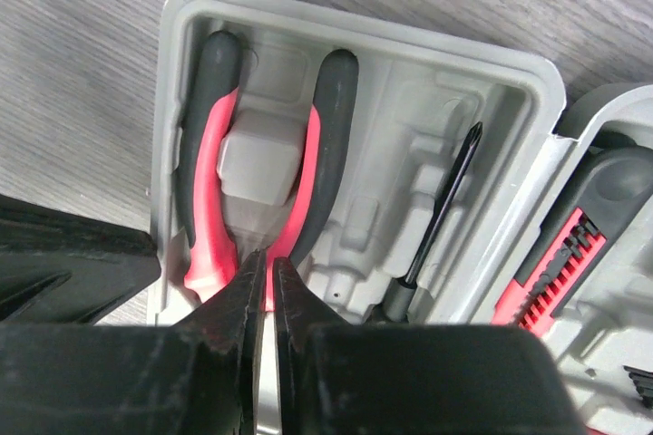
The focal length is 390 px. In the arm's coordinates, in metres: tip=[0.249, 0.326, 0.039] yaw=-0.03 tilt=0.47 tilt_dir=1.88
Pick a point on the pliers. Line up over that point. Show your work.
Pliers: pixel (213, 92)
Going straight down, the gripper lands at: (278, 232)
Offset right in the picture: about -0.018 m
Offset up in the picture: about 0.061 m
Picture right, in the arm's axes = (cos(yaw), sin(yaw)) = (cos(-0.03), sin(-0.03)) = (1.000, -0.030)
Picture up, in the arm's axes = (-sin(yaw), cos(yaw)) = (0.030, 1.000)
Move = offset right * picture right + offset up * picture up = -0.018 * (1.000, -0.030) + 0.061 * (0.030, 1.000) = (-0.016, 0.062) m
New position = tip + move = (0.249, 0.326) + (-0.016, 0.062) = (0.233, 0.388) m
Distance to move = sqrt((-0.016)^2 + 0.062^2) = 0.064 m
Lined up before moving (within 0.02 m)? 0.064 >= 0.02, so no
